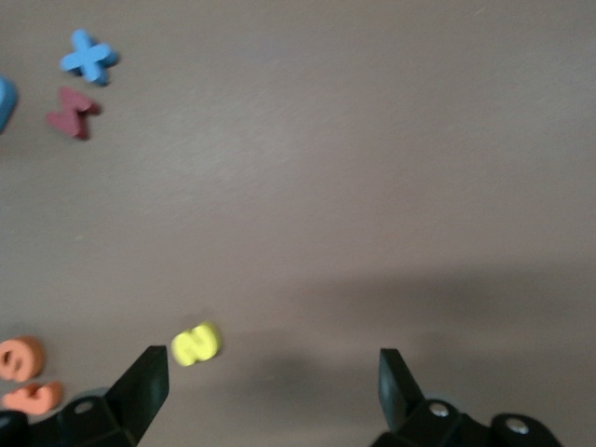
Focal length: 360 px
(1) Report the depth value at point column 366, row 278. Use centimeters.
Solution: 20.3 cm
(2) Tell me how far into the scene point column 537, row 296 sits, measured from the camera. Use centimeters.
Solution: 19.3 cm
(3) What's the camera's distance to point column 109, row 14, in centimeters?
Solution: 21.5 cm
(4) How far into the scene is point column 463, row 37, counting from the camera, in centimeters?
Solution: 19.3 cm
